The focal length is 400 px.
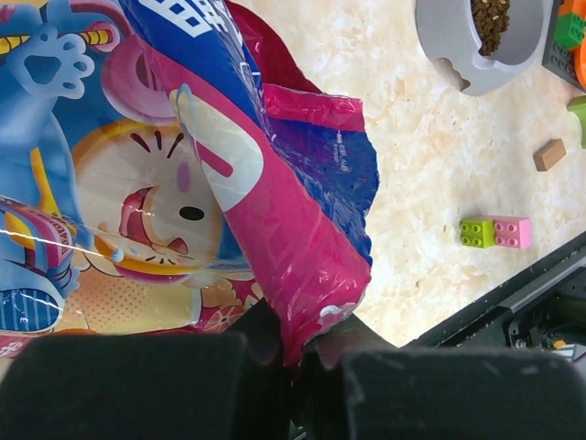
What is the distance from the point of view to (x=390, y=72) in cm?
41.6

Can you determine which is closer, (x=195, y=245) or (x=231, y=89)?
(x=231, y=89)

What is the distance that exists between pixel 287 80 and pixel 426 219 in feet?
1.059

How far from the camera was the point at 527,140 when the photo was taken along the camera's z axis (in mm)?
523

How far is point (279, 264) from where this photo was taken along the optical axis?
0.085 meters

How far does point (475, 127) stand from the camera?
47.7 centimetres

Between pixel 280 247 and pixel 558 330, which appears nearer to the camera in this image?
pixel 280 247

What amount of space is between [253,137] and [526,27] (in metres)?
0.515

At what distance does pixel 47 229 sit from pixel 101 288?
1.09 inches

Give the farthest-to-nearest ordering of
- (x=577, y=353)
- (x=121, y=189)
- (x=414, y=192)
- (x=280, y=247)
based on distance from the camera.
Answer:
(x=577, y=353) > (x=414, y=192) > (x=121, y=189) > (x=280, y=247)

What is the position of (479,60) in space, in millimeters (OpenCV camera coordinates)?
(199, -171, 416)

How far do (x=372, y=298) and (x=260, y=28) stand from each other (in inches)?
12.49

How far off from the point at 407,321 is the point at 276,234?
0.404 metres

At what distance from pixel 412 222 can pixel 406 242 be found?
2.4 cm

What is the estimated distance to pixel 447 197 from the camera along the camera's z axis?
0.464m

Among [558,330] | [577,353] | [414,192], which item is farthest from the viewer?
[577,353]

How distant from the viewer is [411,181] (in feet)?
1.439

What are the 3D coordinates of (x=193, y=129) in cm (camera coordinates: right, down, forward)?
(-2.2, -2.0, 9.0)

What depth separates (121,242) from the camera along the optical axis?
14.6 cm

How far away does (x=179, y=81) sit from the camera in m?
0.093

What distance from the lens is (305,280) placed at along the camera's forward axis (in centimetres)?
8.5

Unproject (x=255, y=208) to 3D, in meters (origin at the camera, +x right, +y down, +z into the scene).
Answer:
(-0.008, -0.003, 0.088)

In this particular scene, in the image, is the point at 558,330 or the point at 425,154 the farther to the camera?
the point at 558,330
